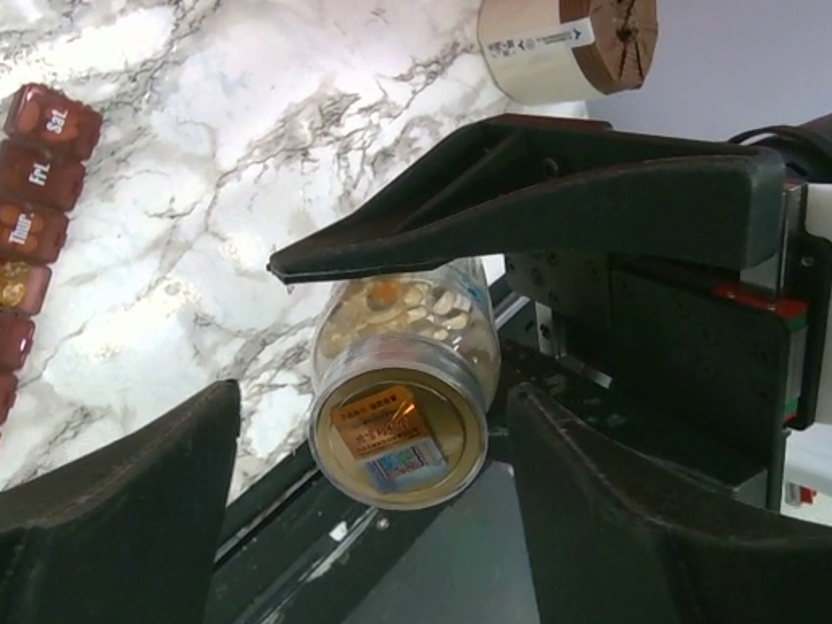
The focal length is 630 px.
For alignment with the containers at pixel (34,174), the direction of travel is left.
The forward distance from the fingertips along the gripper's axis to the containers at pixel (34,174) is 17 centimetres.
